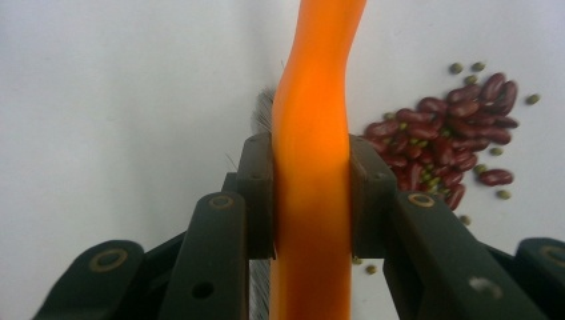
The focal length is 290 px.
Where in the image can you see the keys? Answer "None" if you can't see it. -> None
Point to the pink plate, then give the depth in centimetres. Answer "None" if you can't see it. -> None
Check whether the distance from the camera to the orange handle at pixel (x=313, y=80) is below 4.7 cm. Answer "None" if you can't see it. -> no
